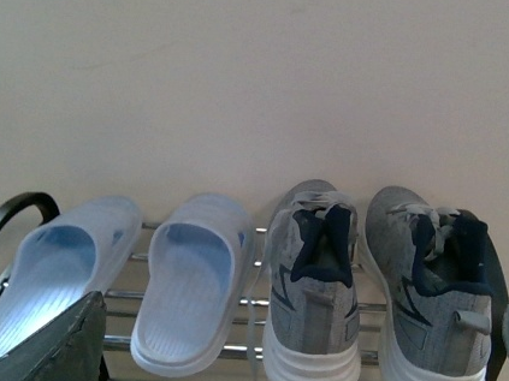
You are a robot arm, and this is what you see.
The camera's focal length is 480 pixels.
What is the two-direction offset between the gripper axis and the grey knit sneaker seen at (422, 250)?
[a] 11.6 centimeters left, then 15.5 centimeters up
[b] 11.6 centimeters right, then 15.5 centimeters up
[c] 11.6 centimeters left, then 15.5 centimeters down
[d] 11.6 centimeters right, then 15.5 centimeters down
d

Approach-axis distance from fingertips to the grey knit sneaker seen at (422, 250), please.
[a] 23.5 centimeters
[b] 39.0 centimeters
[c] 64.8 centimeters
a

